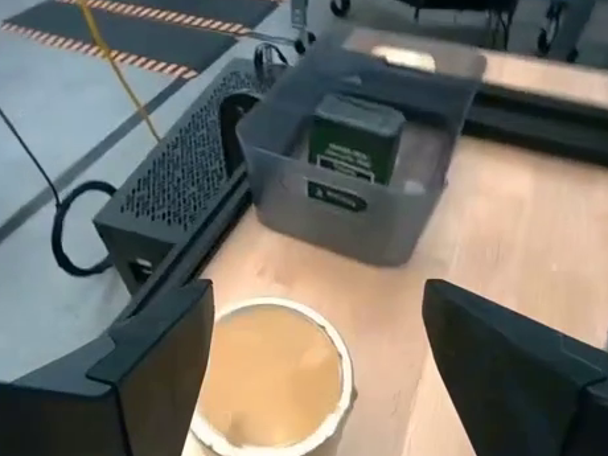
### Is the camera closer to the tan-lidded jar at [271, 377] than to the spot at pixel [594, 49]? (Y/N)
Y

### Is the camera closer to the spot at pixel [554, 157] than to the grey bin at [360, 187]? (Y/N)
N

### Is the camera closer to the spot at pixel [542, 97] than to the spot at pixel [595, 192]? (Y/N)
N

